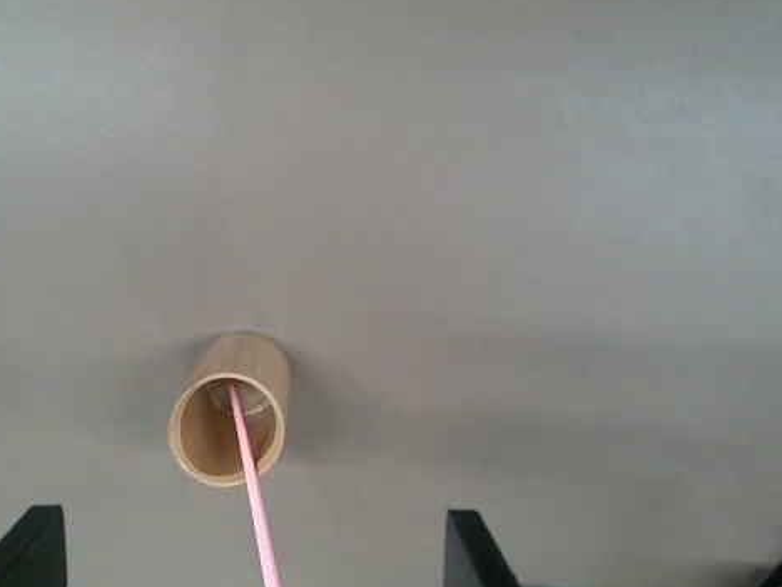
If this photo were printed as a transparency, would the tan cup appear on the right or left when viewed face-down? right
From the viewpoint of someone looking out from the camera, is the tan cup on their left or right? left
